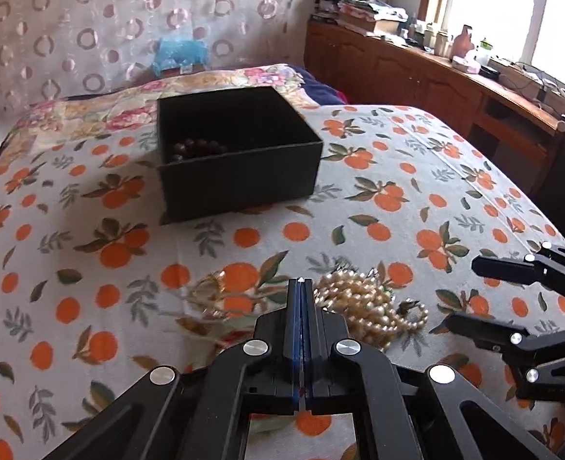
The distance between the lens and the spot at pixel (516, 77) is 104.8 cm.
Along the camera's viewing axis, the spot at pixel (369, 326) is 16.7 cm out.
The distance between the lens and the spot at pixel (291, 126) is 27.4 cm.
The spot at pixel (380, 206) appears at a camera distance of 26.7 cm.
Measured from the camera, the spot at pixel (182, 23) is 158.2 cm away.
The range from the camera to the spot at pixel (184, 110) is 27.9 cm.
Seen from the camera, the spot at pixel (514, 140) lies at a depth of 94.0 cm.
